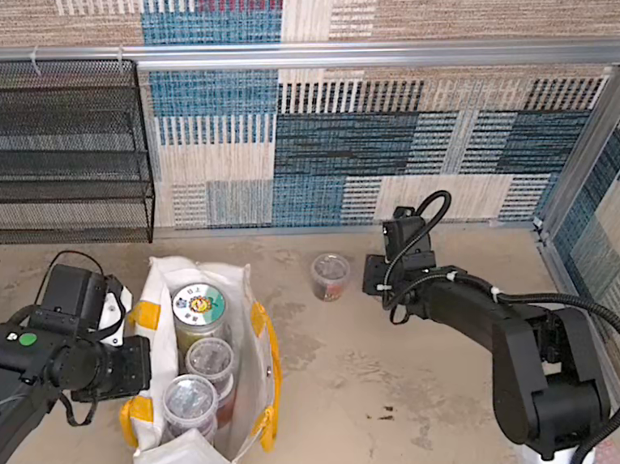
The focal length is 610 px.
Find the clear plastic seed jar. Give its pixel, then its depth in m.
(331, 271), 1.111 m
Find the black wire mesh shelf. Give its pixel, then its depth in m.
(25, 151), 1.122 m
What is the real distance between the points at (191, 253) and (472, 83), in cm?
59.8
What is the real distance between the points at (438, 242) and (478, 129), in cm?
22.6
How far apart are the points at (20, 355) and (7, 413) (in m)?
0.06
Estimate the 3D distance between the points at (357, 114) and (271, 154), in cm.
16.8
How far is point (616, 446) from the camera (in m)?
0.94
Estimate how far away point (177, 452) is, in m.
0.75
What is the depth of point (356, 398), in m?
0.99
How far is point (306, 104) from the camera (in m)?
1.06
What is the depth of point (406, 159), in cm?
115.6
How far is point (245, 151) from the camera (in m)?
1.13
